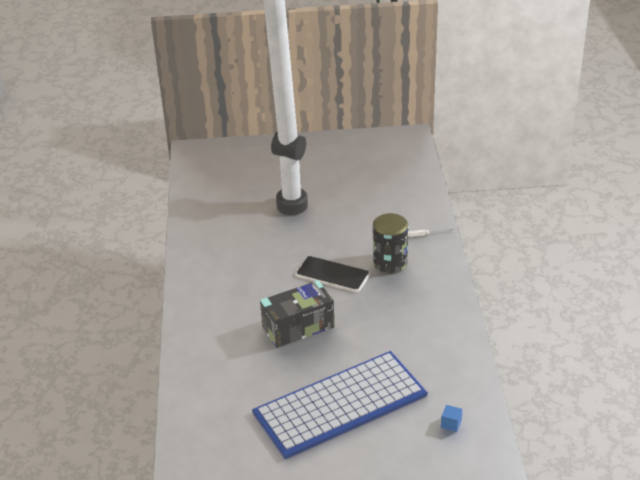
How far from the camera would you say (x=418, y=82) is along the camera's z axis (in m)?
2.771

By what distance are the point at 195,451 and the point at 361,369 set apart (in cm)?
35.2

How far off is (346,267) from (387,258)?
3.72 inches

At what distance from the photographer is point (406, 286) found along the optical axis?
236.1cm

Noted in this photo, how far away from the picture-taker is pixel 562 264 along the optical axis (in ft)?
11.238

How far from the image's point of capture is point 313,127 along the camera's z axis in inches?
111.40

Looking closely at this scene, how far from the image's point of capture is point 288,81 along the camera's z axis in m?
2.355

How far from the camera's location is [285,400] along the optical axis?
6.870 feet

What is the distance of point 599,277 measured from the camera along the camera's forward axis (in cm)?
337.3

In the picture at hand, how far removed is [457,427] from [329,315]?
361mm

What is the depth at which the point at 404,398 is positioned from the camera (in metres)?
2.093

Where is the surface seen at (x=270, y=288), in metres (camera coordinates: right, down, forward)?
(-0.104, 0.101, 2.370)

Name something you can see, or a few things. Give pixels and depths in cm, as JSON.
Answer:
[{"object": "keyboard", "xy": [338, 404], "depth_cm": 208.6}, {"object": "phone", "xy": [333, 274], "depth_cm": 238.6}]

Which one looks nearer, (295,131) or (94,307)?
(295,131)

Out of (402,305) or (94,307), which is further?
(94,307)

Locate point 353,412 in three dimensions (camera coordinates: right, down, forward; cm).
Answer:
(6.1, 31.4, 206.5)

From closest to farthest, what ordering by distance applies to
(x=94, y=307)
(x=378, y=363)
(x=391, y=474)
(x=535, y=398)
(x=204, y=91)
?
(x=391, y=474) < (x=378, y=363) < (x=204, y=91) < (x=535, y=398) < (x=94, y=307)

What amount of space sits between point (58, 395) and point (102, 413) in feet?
0.483
